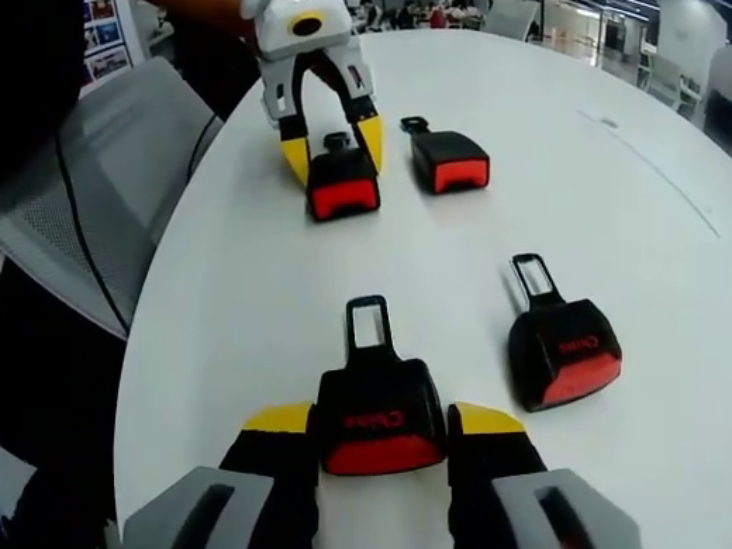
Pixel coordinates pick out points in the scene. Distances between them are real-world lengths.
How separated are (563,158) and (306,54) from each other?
27.7 cm

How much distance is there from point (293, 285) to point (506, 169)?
0.687ft

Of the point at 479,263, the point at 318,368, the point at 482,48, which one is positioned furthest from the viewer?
the point at 482,48

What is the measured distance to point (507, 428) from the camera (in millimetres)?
79

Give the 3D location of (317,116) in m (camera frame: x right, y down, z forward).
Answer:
(-0.071, -0.230, 0.387)

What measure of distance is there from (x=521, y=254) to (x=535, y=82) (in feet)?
1.76

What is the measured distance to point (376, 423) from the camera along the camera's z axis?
3.93 inches

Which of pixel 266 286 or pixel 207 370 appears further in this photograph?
pixel 266 286

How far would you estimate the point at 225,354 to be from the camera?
15.9cm

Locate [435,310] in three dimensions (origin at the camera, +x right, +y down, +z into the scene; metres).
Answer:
(0.038, 0.020, 0.160)

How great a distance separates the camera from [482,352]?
0.14 metres

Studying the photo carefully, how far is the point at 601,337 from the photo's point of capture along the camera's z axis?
102mm

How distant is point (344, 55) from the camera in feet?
0.69

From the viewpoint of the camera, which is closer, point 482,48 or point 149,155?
point 149,155

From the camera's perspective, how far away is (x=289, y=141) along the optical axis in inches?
8.98

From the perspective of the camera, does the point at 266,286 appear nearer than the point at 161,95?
Yes

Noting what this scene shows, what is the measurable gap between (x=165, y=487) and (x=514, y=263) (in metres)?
0.24

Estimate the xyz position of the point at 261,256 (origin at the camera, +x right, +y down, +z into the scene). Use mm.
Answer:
(-76, -13, 208)

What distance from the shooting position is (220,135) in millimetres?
421

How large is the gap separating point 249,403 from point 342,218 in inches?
5.66

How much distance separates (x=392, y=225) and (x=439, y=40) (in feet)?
3.86

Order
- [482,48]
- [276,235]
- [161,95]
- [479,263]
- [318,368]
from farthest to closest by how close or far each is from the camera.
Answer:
[482,48] > [161,95] > [276,235] > [479,263] > [318,368]

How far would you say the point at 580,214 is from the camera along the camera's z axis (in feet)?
0.63
